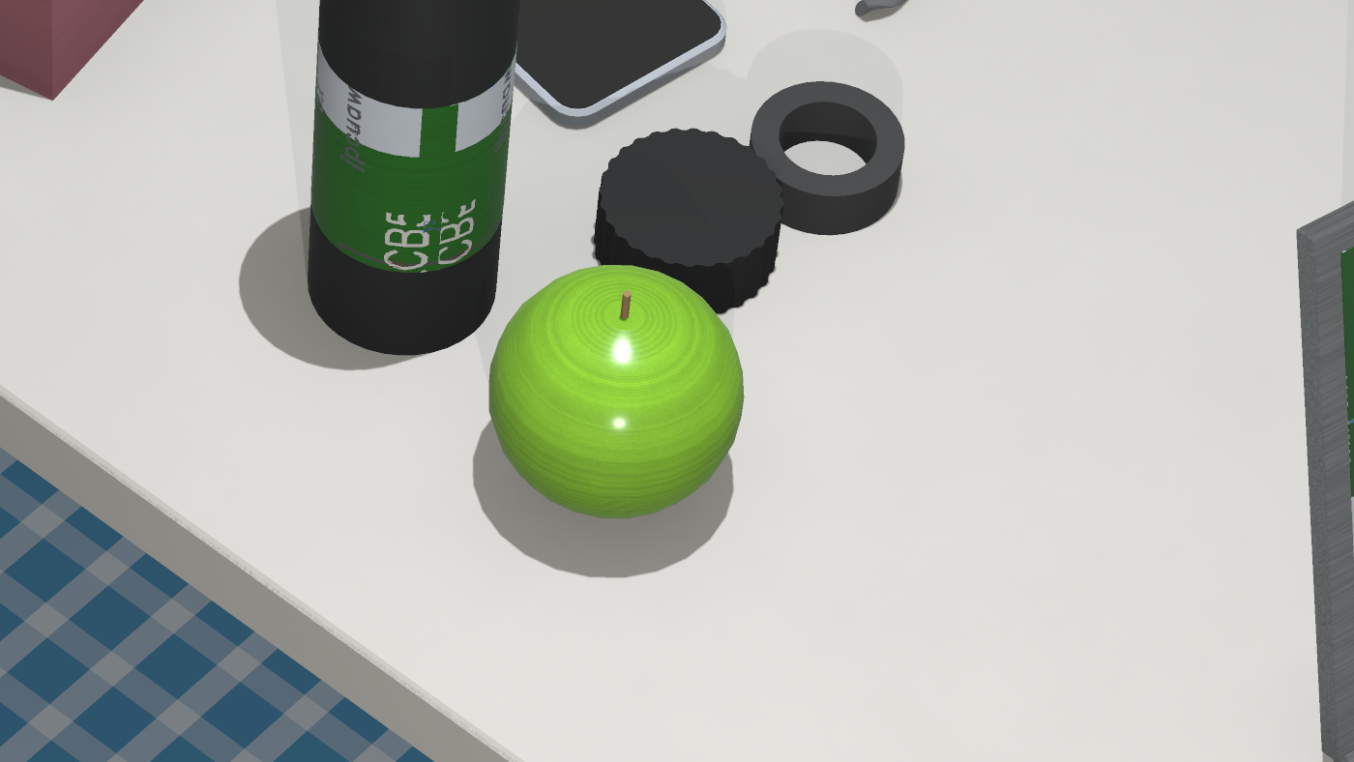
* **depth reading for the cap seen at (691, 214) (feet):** 6
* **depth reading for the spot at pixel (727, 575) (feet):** 6
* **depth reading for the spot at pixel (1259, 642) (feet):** 6
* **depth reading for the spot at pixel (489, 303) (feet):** 6
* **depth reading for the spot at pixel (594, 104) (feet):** 6
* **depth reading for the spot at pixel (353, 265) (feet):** 6
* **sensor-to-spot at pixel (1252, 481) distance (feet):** 6
